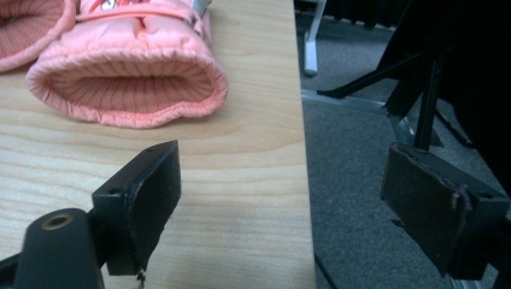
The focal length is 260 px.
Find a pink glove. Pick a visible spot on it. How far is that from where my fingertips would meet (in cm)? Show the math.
Where the fingertips would meet: at (275, 159), depth ≈ 11.2 cm
Pink glove: at (133, 78), depth ≈ 14.4 cm
Ahead = object depth − fingertip depth = 14.4 − 11.2 = 3.2 cm
Right of the fingertips ≈ -7.6 cm
Down from the fingertips ≈ -4.3 cm
Distance = √(ahead² + right² + down²) = √(3.2² + (-7.6)² + (-4.3)²) = 9.3 cm
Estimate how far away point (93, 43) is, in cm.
12.5
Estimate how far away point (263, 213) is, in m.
0.132
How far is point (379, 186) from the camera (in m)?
0.930
